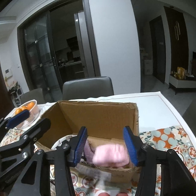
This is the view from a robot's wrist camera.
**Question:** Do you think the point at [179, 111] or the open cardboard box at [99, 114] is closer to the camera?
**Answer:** The open cardboard box at [99, 114] is closer to the camera.

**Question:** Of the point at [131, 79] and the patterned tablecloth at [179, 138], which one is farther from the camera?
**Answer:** The point at [131, 79] sits farther back.

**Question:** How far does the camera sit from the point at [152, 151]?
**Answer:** Close to 6.1 cm.

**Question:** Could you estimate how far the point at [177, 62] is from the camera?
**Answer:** Around 157.2 cm.

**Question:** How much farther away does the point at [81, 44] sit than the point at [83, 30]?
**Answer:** I'd say 18.3 cm.

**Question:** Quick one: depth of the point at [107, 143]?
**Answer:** The camera is 27.3 cm from the point at [107, 143].

